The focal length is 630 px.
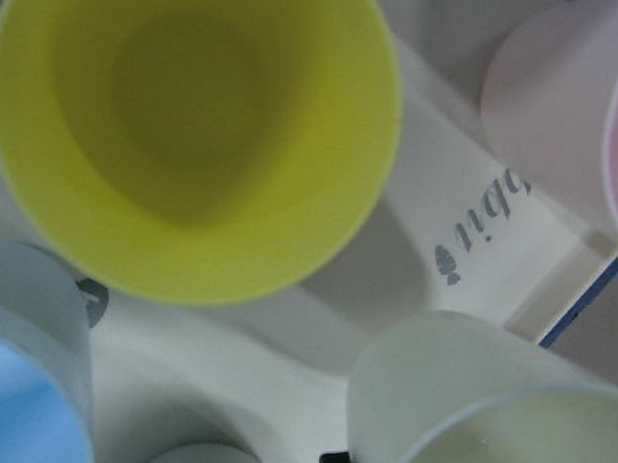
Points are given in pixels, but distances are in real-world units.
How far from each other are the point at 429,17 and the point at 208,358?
0.451 ft

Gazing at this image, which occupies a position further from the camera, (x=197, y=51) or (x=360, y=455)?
(x=197, y=51)

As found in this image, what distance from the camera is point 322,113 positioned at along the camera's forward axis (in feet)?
0.523

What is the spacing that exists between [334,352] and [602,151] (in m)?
0.126

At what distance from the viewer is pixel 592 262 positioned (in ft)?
0.782

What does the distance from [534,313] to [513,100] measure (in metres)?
0.094

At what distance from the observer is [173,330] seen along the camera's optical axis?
21.9cm

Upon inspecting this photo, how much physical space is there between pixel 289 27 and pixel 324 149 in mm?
30

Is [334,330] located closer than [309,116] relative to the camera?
No

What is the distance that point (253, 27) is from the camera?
180mm

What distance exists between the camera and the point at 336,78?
14.8 cm

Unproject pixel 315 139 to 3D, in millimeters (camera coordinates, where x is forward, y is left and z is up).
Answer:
(163, -2, 23)

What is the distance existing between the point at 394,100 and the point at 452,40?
0.096 metres

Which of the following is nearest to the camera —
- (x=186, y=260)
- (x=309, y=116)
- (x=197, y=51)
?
(x=186, y=260)

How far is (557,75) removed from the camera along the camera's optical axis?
0.163m

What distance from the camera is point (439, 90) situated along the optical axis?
0.214 metres

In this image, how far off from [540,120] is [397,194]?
0.063 metres

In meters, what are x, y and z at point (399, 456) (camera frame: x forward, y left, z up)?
(0.123, -0.018, -0.045)

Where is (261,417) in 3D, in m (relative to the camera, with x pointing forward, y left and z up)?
(0.235, 0.018, -0.070)

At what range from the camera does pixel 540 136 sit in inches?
6.69

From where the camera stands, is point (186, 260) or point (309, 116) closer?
point (186, 260)

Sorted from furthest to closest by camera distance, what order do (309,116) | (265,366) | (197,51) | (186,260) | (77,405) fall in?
1. (265,366)
2. (197,51)
3. (309,116)
4. (186,260)
5. (77,405)

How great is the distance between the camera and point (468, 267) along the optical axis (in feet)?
0.773
